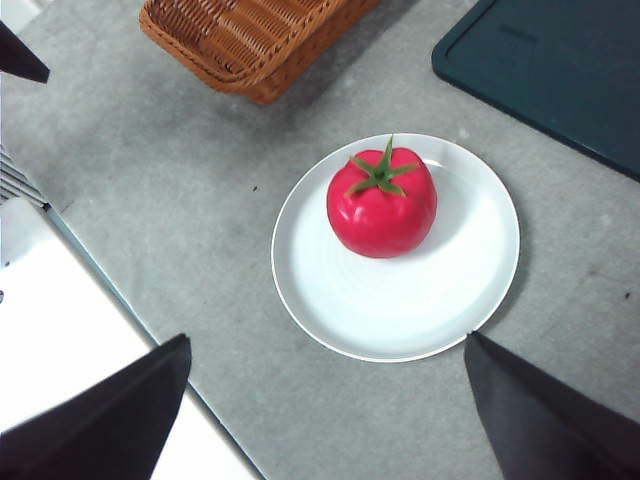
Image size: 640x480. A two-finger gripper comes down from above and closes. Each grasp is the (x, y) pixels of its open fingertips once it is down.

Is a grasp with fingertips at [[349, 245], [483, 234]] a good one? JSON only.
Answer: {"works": false, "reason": "finger_hits_object"}

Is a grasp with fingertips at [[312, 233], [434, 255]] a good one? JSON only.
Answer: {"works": false, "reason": "slips"}

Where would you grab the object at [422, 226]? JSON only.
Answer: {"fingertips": [[322, 226], [441, 180]]}

